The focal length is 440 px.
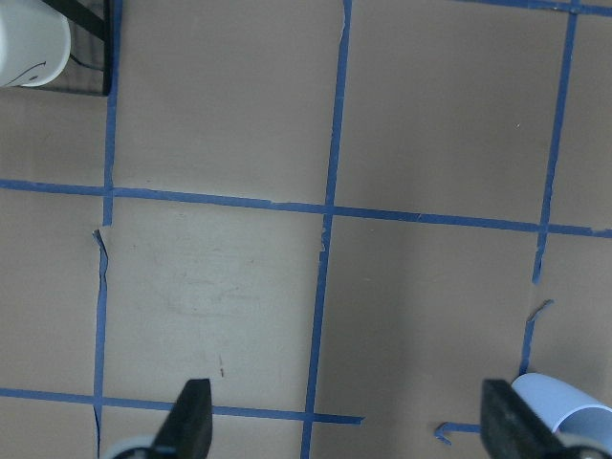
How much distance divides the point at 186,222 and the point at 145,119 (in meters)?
0.119

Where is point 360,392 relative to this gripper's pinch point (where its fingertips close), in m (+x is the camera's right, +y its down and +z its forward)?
(0.047, 0.128, 0.350)

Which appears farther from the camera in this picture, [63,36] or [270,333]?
[270,333]

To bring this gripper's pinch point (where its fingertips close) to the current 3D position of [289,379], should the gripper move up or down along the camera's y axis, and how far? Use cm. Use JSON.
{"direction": "down", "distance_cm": 11.2}

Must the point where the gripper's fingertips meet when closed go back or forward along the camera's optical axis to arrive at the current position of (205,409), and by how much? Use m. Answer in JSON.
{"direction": "back", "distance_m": 0.023}

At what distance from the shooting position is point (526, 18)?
474 millimetres

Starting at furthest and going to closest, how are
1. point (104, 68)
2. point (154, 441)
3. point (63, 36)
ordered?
point (104, 68) > point (63, 36) > point (154, 441)

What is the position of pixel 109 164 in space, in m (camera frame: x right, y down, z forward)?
(-0.216, -0.072, 0.482)

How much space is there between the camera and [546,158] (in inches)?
19.24

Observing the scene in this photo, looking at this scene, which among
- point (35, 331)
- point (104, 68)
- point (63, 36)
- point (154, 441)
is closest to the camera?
point (154, 441)

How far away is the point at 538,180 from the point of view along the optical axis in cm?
49.1

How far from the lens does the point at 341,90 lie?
0.479 metres

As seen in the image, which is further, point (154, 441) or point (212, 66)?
point (212, 66)

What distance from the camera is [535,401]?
0.451 m

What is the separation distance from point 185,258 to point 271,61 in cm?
23.4

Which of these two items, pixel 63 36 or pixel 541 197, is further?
pixel 541 197

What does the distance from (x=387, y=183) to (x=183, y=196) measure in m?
0.225

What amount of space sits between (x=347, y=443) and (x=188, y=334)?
0.223 m

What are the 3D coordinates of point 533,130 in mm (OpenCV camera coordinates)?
(246, -111, 486)

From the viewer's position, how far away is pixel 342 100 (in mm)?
480

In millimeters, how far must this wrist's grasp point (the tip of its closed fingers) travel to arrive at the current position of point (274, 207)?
343

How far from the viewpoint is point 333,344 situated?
19.86 inches

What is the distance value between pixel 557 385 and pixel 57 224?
0.563 metres

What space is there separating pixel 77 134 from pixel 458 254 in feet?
1.435

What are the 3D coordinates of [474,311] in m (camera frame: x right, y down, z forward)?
(0.189, 0.091, 0.504)

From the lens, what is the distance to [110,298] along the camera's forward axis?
49.5 cm

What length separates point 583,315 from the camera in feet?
1.660
